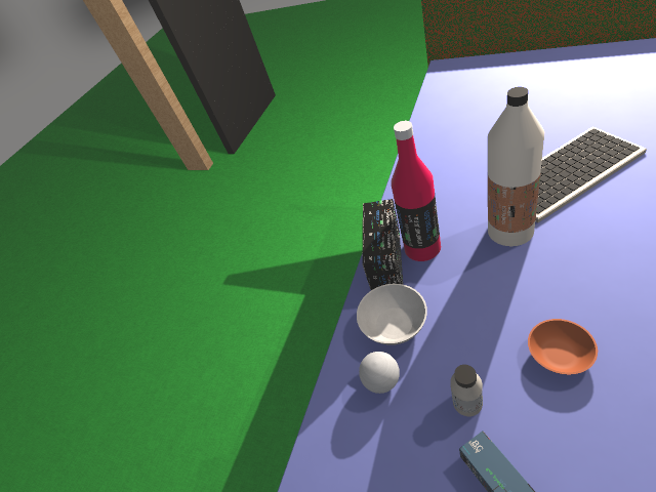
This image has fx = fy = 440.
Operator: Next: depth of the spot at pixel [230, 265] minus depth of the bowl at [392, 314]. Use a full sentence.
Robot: Measured from the camera, the spot at pixel [230, 265] sits behind the bowl at [392, 314] by 150.8 cm.
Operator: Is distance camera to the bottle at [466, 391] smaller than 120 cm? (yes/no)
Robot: Yes.
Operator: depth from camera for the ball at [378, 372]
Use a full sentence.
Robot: From the lens, the ball at [378, 372] is about 69.4 cm away.
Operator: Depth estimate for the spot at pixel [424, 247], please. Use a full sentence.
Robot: The distance between the camera and the spot at pixel [424, 247] comes out to 86.9 cm.
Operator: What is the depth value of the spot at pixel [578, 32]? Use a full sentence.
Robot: The spot at pixel [578, 32] is at a depth of 125.5 cm.
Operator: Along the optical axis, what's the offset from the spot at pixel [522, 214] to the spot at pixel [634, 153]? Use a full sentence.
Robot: Taking the spot at pixel [522, 214] as the reference, the spot at pixel [634, 153] is farther away by 12.3 cm.
